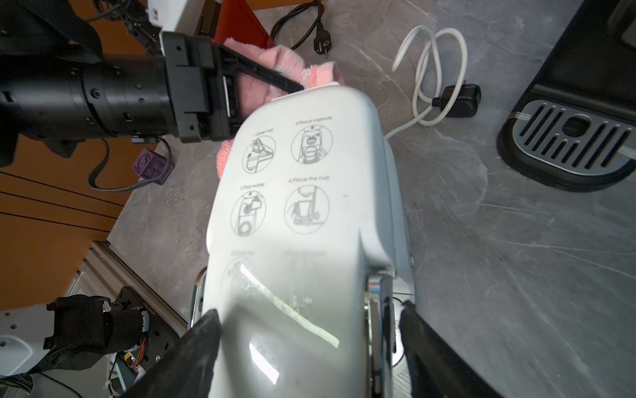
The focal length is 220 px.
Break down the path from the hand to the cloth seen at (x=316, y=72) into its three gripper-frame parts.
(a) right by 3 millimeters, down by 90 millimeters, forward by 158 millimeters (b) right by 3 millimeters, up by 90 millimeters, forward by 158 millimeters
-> b
